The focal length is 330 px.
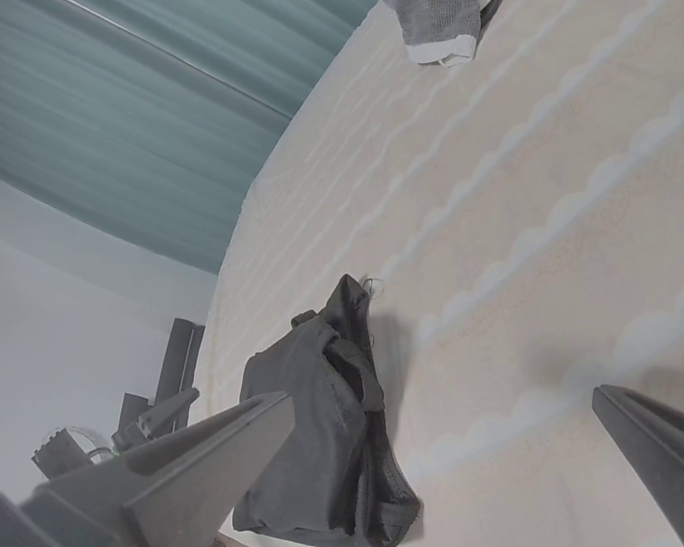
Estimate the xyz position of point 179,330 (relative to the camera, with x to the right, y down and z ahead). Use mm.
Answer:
(-1259, 443, 2508)

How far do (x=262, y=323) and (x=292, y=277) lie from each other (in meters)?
0.127

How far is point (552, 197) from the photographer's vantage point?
0.146 metres

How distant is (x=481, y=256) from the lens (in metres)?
0.184

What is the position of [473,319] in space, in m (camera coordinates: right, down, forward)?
(0.073, 0.027, 0.175)

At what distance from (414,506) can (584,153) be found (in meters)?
0.223

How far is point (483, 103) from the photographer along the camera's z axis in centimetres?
22.5

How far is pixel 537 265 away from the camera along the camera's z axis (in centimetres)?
14.5

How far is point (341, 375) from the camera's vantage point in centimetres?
22.2

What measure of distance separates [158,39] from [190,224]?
1.310m

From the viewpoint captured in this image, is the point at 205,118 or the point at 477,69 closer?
the point at 477,69

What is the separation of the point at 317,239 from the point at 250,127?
1.619 meters

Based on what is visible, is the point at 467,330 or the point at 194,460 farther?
the point at 467,330

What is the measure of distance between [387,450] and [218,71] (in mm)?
1877

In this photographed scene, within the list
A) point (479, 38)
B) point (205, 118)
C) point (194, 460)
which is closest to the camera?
point (194, 460)

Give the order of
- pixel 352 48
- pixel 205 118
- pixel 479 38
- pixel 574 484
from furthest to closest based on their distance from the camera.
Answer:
pixel 205 118 > pixel 352 48 > pixel 479 38 > pixel 574 484

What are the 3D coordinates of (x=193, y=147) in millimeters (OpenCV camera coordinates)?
(-938, -727, 1906)

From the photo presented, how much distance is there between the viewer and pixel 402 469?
0.189 meters

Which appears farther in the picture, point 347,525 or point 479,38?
point 479,38

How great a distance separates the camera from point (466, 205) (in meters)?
0.210

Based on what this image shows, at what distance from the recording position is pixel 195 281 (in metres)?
2.728

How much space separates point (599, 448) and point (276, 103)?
192.0 cm

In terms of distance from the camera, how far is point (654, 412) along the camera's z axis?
5.2 centimetres
